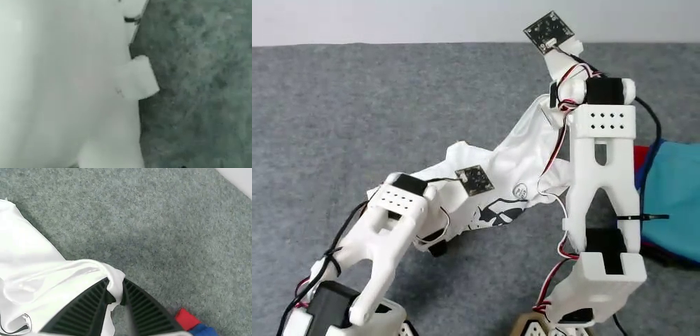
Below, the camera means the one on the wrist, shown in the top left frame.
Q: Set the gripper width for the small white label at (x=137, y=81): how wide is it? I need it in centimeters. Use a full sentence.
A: The physical width of the small white label at (x=137, y=81) comes out to 1.8 centimeters.
